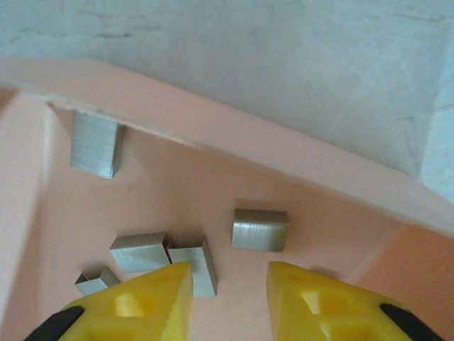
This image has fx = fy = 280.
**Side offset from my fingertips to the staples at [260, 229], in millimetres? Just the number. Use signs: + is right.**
10

